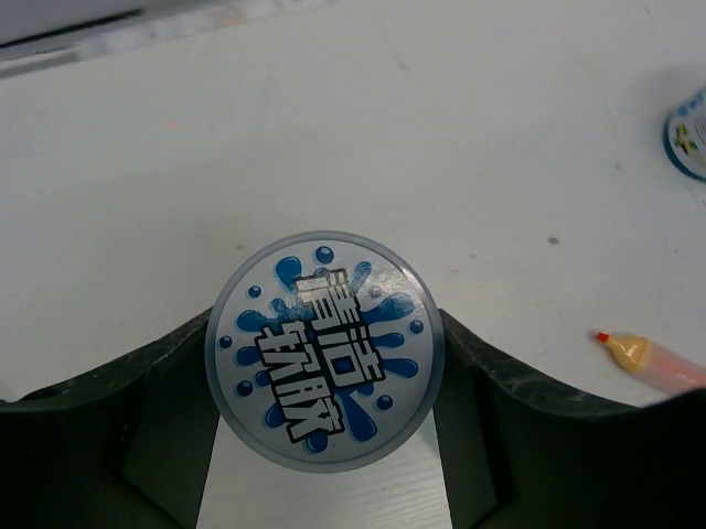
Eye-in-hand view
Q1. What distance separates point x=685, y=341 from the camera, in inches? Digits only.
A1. 10.6

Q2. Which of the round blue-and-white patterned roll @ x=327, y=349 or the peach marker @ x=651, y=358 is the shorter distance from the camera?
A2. round blue-and-white patterned roll

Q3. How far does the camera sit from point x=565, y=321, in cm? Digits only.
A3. 27.1

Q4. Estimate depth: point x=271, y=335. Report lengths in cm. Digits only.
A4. 11.1

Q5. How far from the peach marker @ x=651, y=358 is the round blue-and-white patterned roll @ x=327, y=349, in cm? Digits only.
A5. 23.9

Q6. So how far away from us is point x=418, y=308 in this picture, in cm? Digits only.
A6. 11.3

